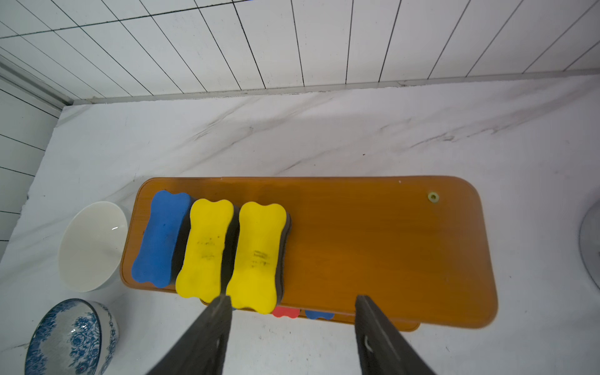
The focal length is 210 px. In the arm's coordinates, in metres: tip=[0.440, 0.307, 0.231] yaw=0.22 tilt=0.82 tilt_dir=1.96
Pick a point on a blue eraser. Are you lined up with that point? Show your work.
Blue eraser: at (160, 237)
Going straight down, the gripper lands at: (309, 292)
Offset right in the image ≈ -0.120 m
Offset up in the image ≈ 0.038 m
Image right, in the arm's axes = (cos(yaw), sin(yaw)) = (cos(0.22), sin(0.22)) = (0.976, 0.218)
Image up, in the arm's axes = (-sin(yaw), cos(yaw)) = (-0.218, 0.976)
Move = offset right × image right + offset up × image up = -0.120 × (0.976, 0.218) + 0.038 × (-0.218, 0.976) = (-0.125, 0.011) m
Goal = tip + move = (0.440, 0.307) + (-0.125, 0.011) = (0.315, 0.318) m
Length of the move = √((-0.125)² + 0.011²) = 0.125 m
Lined up (within 0.02 m)? 0.125 ≥ 0.02, so no
